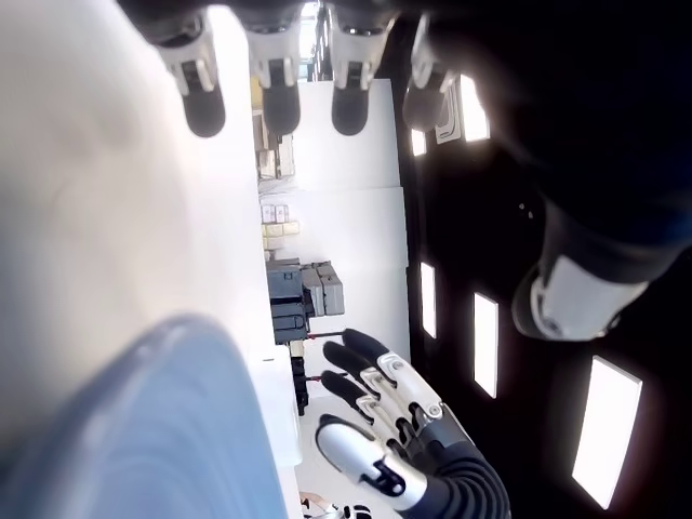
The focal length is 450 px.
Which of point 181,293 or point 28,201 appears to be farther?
point 181,293

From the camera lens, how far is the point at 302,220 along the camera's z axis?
3861 millimetres

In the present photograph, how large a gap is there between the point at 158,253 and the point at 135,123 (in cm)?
3.9

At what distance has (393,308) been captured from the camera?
4.25 meters

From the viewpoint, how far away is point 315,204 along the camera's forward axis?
3846 mm

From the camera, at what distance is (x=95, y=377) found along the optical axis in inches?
2.98

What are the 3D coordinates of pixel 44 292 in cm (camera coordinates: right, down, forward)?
(-5.0, 0.4, 6.1)

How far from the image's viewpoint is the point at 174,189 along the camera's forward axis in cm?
14.6

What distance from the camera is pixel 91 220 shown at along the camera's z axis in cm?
8.0

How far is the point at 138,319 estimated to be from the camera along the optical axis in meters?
0.10

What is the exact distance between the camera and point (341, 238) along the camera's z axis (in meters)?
3.98

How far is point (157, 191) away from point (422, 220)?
395.8cm

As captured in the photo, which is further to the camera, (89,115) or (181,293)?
(181,293)

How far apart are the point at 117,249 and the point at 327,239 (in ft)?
12.71

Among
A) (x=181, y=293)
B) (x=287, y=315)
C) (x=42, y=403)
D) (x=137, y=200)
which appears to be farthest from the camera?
(x=287, y=315)

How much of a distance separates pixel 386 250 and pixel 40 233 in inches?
158.83

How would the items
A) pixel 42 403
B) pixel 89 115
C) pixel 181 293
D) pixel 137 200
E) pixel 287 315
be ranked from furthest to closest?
1. pixel 287 315
2. pixel 181 293
3. pixel 137 200
4. pixel 89 115
5. pixel 42 403

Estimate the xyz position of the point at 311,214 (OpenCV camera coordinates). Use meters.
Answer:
(-0.279, -0.459, 3.866)

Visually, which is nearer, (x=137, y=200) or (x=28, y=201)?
(x=28, y=201)

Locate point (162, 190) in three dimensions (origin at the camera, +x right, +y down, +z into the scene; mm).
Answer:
(-57, -24, 133)

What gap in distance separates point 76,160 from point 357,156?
379.7 centimetres

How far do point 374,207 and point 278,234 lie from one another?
868mm

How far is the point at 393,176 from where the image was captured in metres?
3.87
